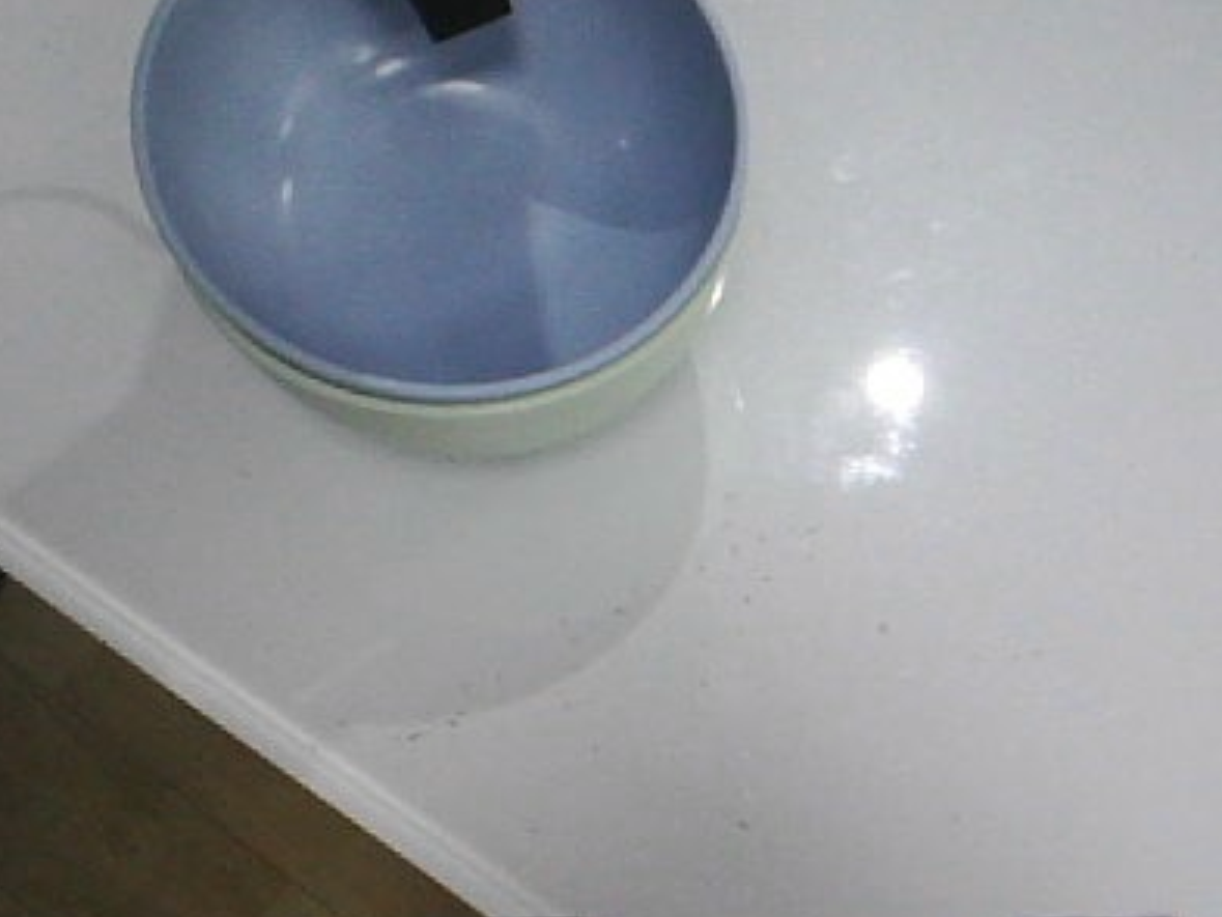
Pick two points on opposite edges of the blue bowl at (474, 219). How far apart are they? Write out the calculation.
Physical span: about 13.2 cm
Edges: (138, 161), (738, 161)
Span in the image = 738 - 138 = 600 px
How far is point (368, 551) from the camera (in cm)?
38.3
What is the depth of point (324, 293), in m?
0.385
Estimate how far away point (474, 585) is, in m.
0.380
